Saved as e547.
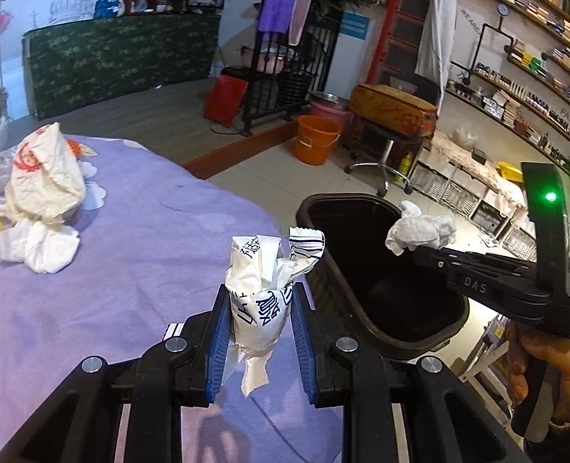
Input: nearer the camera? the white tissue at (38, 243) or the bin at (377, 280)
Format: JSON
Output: {"estimate": "white tissue"}
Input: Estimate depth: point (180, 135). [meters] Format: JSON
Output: {"estimate_m": 1.483}
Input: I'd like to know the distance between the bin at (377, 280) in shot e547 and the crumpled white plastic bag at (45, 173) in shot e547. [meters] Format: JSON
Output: {"estimate_m": 0.571}
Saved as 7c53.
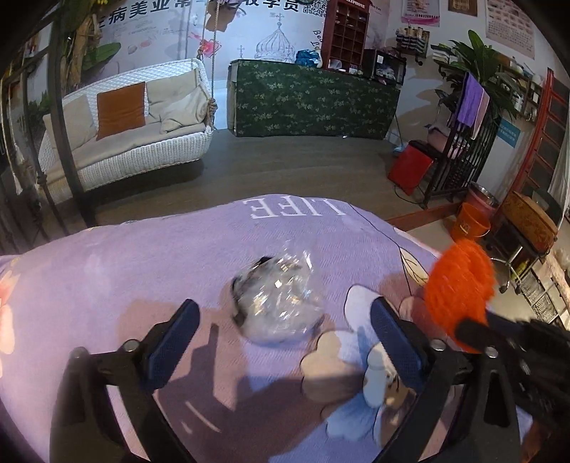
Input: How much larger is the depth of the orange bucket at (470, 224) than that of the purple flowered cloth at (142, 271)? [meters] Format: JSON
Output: {"estimate_m": 0.957}
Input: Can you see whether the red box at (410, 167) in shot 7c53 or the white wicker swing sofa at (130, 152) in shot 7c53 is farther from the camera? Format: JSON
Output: {"estimate": "red box"}
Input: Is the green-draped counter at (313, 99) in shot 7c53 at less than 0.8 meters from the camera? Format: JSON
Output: {"estimate": false}
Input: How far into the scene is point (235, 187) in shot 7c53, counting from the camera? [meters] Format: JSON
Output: {"estimate_m": 1.177}
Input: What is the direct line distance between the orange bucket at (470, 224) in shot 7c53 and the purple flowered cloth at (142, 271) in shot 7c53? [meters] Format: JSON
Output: {"estimate_m": 1.700}
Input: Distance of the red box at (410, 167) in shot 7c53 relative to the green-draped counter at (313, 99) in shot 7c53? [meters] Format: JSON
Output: {"estimate_m": 1.102}
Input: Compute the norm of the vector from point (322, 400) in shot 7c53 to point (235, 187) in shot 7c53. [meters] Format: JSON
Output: {"estimate_m": 1.173}
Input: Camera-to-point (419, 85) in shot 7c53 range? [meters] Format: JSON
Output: {"estimate_m": 1.683}
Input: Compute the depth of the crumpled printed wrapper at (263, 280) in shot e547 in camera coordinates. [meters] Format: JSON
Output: {"estimate_m": 0.105}
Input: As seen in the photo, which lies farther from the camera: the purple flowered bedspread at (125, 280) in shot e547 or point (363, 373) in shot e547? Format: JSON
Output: {"estimate": "purple flowered bedspread at (125, 280) in shot e547"}
